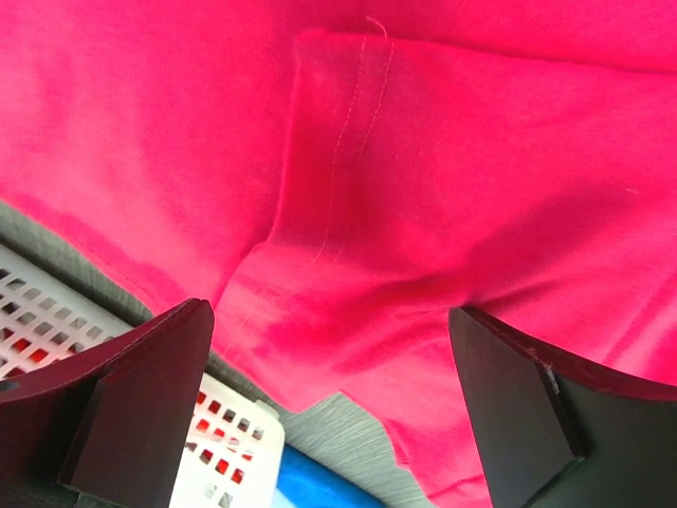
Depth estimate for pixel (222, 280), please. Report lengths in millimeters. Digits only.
184
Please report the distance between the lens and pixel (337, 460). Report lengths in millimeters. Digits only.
326
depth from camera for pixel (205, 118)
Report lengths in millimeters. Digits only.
133
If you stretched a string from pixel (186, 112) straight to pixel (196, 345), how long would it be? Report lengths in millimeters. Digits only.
75
